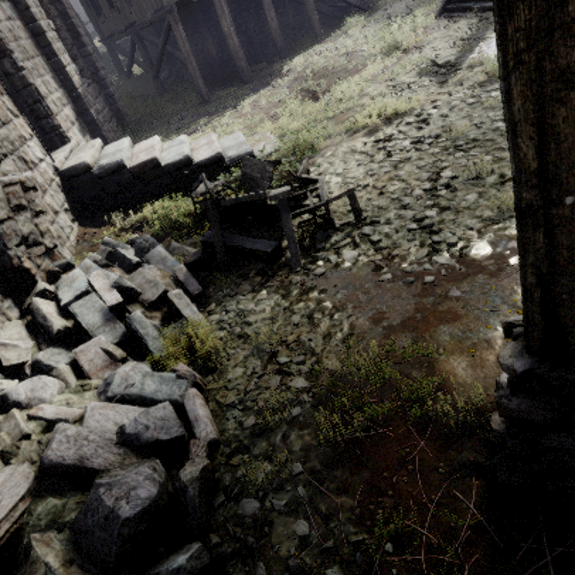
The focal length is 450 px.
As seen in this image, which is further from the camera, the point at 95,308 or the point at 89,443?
the point at 95,308

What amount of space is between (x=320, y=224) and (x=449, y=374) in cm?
369

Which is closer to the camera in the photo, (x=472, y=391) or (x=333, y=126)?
(x=472, y=391)

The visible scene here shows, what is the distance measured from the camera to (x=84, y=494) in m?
3.96

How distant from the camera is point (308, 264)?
662 cm

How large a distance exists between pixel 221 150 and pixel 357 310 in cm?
703

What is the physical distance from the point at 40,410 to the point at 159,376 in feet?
4.20

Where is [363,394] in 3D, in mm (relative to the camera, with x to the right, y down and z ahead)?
(718, 1023, 4422)

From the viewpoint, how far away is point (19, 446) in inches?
169

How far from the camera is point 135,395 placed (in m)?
4.98

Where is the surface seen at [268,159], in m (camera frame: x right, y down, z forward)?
(-0.46, -2.98, 10.42)

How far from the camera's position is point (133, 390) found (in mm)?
5028

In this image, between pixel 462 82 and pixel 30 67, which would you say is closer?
pixel 462 82

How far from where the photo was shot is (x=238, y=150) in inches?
447

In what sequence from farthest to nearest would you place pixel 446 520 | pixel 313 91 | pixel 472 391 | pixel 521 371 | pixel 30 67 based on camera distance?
pixel 313 91
pixel 30 67
pixel 472 391
pixel 446 520
pixel 521 371

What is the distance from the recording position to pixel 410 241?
6170 millimetres

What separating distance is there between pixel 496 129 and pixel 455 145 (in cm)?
74

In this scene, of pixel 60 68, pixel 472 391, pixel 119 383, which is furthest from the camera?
pixel 60 68

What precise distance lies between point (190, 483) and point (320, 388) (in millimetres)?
1557

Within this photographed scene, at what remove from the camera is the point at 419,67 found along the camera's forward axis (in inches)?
475

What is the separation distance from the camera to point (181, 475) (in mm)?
3906

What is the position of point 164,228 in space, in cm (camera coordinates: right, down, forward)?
(-257, -123, 932)

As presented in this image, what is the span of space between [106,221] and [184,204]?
2.16m
